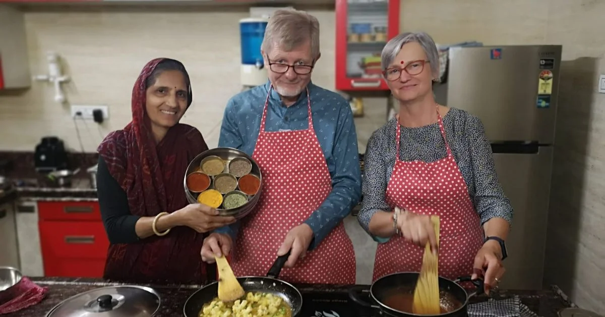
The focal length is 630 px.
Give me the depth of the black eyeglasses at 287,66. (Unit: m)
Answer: 1.936 metres.
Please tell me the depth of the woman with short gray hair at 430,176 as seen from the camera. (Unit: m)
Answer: 1.986 metres.
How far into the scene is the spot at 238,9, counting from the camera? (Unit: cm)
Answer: 352.9 centimetres.
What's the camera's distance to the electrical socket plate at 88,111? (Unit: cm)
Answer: 362.3 centimetres.
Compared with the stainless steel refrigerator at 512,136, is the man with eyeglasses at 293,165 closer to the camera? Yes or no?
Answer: Yes.
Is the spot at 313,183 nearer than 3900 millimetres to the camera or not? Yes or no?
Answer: Yes.
